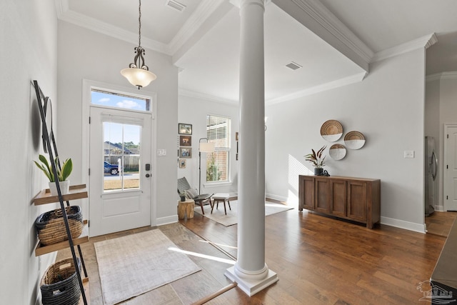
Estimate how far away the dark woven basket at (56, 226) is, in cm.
146.2
